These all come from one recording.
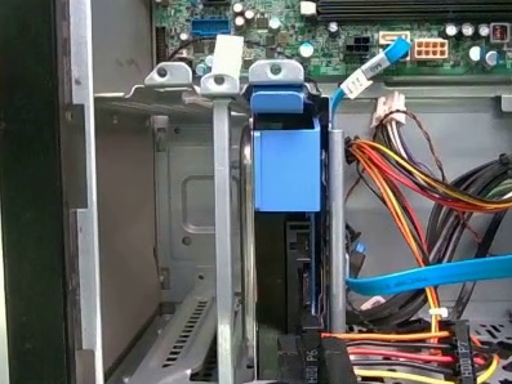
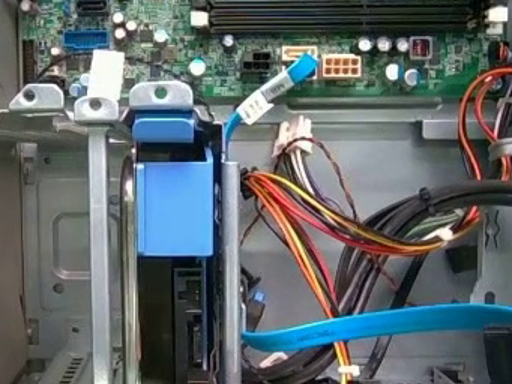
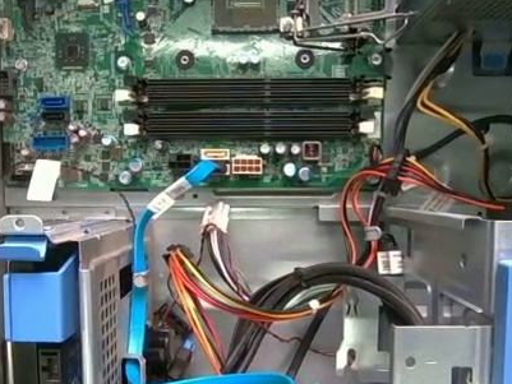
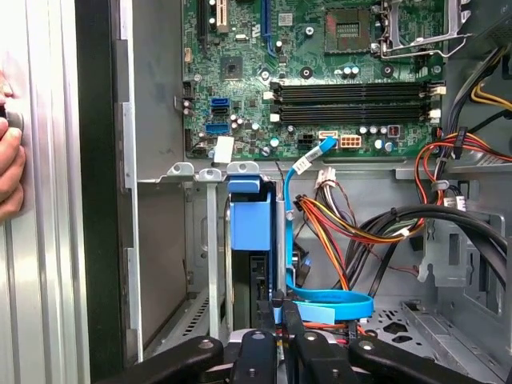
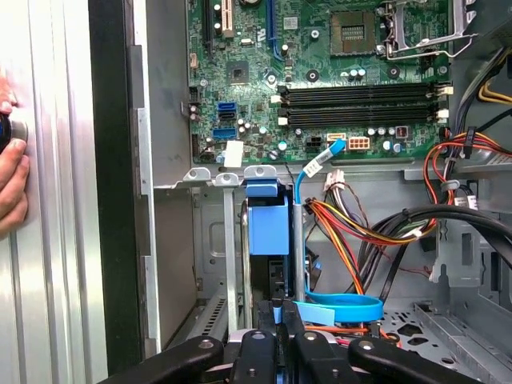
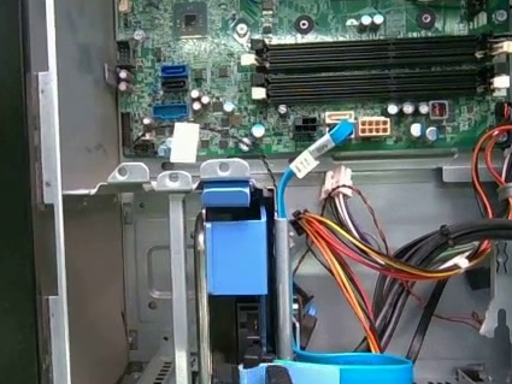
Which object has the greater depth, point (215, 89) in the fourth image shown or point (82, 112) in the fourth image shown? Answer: point (215, 89) in the fourth image shown
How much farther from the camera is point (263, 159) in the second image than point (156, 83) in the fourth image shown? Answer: 6.3 cm
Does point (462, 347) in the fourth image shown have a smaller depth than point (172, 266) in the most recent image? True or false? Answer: false
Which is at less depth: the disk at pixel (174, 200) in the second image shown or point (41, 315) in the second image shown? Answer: the disk at pixel (174, 200) in the second image shown
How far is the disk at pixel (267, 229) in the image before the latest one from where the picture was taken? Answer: 17.0 cm
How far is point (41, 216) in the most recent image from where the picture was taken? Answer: 15.7 cm
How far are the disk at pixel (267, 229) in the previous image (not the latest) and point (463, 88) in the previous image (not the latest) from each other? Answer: 26.0 cm
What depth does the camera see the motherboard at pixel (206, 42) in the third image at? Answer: 32.4 cm
